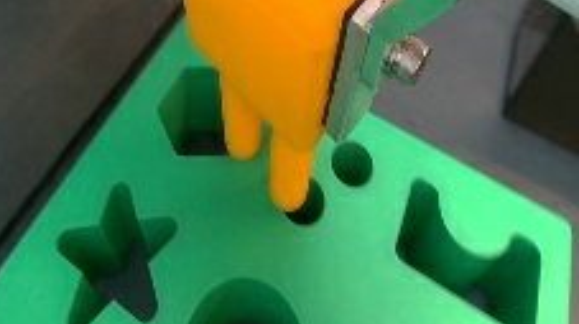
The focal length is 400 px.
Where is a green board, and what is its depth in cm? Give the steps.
Location: (414, 297)
Edges: (29, 234), (570, 234)
Size in the image = 570 - 29 = 541 px
Actual size: about 26.1 cm
Depth = focal length * actual size / size in the image = 400 * 26.1 / 541 = 19.3 cm
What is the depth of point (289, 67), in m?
0.117
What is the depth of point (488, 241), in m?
0.190
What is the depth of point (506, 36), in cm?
32.6
